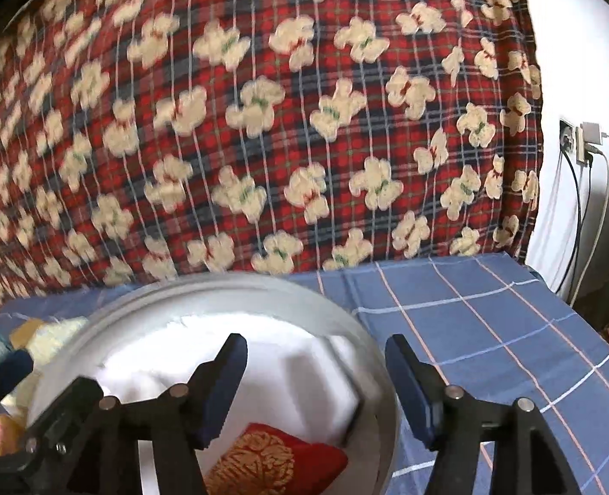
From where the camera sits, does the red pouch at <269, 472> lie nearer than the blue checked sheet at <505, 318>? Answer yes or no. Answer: Yes.
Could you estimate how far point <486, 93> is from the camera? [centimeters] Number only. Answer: 29.6
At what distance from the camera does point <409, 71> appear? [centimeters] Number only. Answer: 28.1
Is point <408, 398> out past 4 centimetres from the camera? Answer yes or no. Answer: Yes.
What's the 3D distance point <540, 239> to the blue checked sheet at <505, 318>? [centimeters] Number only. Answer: 34.7
